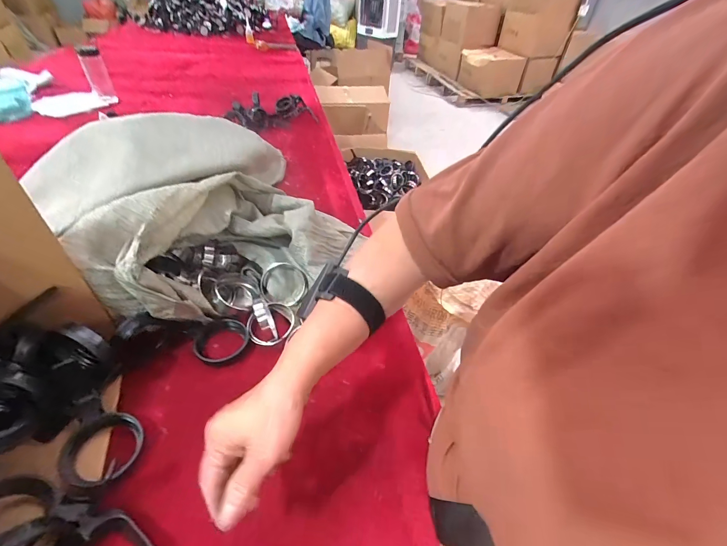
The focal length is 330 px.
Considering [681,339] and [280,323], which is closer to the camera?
[681,339]

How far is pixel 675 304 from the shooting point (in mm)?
139

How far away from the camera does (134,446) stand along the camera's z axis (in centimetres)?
35.8

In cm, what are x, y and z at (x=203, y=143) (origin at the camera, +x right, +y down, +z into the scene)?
(-33.7, -27.3, 68.6)

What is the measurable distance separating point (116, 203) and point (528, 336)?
528 mm

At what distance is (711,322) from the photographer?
5.21 inches

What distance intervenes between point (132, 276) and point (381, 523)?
15.11 inches

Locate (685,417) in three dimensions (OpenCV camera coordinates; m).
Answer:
(0.132, 0.059, 0.134)

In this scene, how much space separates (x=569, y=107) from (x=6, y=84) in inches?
69.15

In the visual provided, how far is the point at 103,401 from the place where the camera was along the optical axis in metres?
0.380

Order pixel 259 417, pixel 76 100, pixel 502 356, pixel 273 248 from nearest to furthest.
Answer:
pixel 502 356
pixel 259 417
pixel 273 248
pixel 76 100

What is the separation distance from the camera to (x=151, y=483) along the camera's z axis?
0.339 m

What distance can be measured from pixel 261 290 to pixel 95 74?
1.406 m

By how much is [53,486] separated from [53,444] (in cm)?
7.0

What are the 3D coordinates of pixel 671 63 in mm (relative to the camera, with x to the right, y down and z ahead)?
(131, -89, 139)

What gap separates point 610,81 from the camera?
16.1 cm

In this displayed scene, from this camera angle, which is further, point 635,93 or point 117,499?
point 117,499

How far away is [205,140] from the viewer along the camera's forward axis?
27.34 inches

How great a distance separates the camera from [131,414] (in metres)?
0.379

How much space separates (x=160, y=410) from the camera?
397 millimetres

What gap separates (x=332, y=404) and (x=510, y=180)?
339mm

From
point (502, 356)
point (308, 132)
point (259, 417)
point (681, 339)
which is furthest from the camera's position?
point (308, 132)

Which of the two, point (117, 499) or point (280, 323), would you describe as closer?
point (117, 499)
